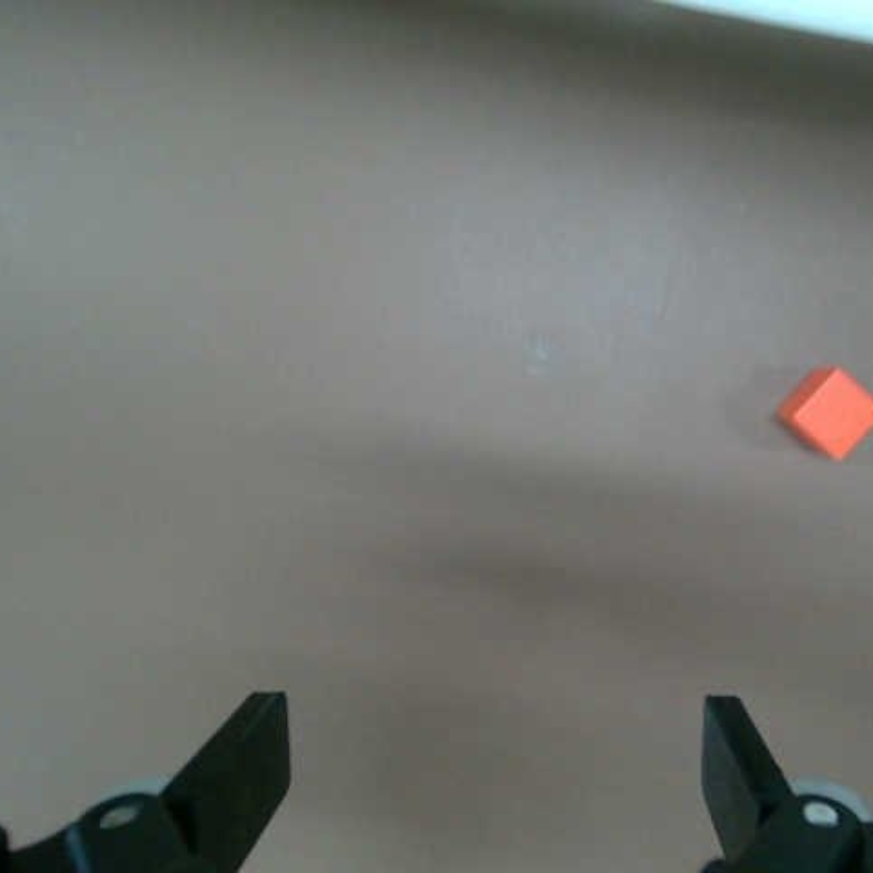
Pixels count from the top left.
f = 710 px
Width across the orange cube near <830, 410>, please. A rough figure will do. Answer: 61 mm
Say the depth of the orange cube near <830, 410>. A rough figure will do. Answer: 519 mm
